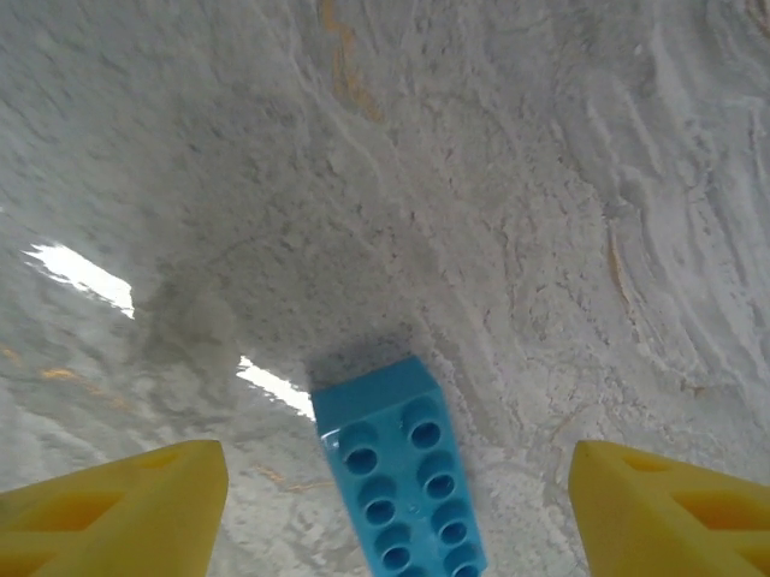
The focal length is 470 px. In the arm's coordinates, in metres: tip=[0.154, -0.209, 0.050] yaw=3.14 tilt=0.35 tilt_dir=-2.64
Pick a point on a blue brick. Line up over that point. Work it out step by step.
Blue brick: pixel (389, 444)
Spot straight below the gripper: (370, 413)
Offset right in the image ≈ 0.004 m
Offset up in the image ≈ -0.009 m
Image right, in the arm's axes = (cos(yaw), sin(yaw)) = (cos(3.14), sin(3.14)) = (-1.000, 0.002)
Image up, in the arm's axes = (-sin(yaw), cos(yaw)) = (-0.002, -1.000)
Move = offset right × image right + offset up × image up = 0.004 × (-1.000, 0.002) + (-0.009) × (-0.002, -1.000) = (-0.004, 0.009) m
Goal = tip + move = (0.154, -0.209) + (-0.004, 0.009) = (0.150, -0.200) m
Length of the move = √((-0.004)² + 0.009²) = 0.010 m
Already lined up (within 0.02 m)? 0.010 < 0.02, so yes
